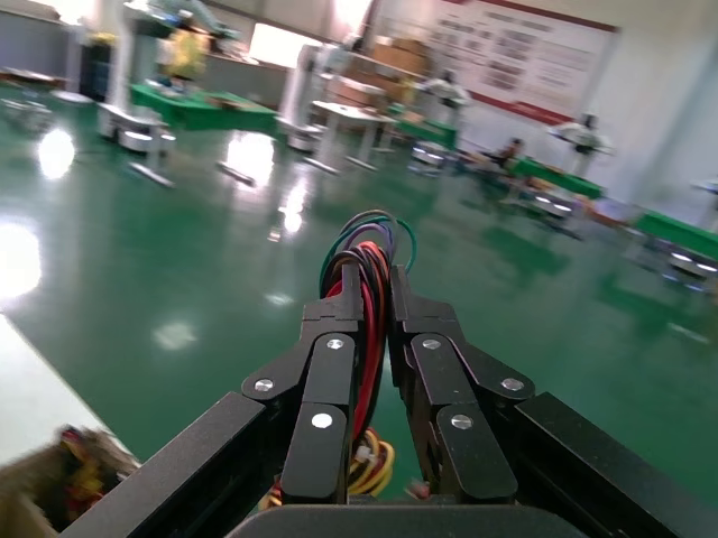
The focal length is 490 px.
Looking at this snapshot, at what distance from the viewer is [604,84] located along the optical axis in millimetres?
5618

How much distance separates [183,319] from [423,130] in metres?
4.813

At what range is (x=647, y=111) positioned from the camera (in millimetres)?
5408

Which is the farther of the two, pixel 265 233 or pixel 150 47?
pixel 150 47

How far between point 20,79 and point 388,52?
4.577 metres

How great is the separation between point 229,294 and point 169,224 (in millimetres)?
852

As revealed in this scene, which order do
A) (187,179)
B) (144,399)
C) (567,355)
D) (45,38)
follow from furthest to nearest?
(45,38), (187,179), (567,355), (144,399)

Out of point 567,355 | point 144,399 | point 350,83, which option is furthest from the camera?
point 350,83

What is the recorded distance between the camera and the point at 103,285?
233.8 cm

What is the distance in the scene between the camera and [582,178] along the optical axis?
5446 mm

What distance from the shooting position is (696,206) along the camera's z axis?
526.2cm

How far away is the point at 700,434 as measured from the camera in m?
2.420

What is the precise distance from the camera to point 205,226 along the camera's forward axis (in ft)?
10.354

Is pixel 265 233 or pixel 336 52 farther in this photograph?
pixel 336 52

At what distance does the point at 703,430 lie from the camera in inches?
96.53

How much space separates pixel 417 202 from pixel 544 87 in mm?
2618

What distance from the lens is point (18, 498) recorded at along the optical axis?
1.474 ft

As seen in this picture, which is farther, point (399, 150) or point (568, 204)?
point (399, 150)

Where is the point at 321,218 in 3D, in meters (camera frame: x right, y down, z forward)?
(-0.292, -0.391, 3.757)

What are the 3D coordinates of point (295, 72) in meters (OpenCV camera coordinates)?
(-0.754, -2.325, 5.766)

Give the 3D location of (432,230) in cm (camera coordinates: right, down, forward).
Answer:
(60.8, -32.3, 412.0)

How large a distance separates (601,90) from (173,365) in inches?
222.14

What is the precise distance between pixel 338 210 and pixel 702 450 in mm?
2808
